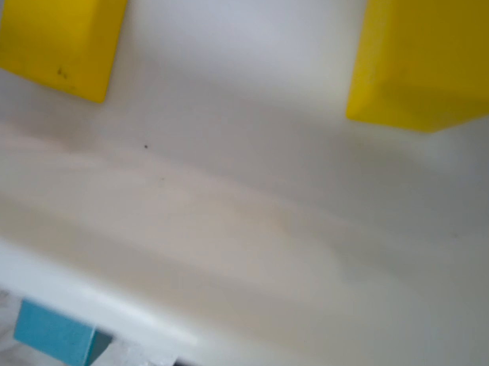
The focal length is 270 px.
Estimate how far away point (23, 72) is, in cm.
7.9
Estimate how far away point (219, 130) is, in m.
0.087
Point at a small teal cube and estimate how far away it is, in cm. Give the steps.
Pixel: (55, 339)
Opposite edges: (17, 317), (100, 355)
Apparent size = √((100 − 17)² + (355 − 317)²) = 91 px
True size ≈ 2.9 cm
Depth = focal length × true size ÷ apparent size = 270 × 2.9 ÷ 91 = 8.6 cm
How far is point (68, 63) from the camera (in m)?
0.076
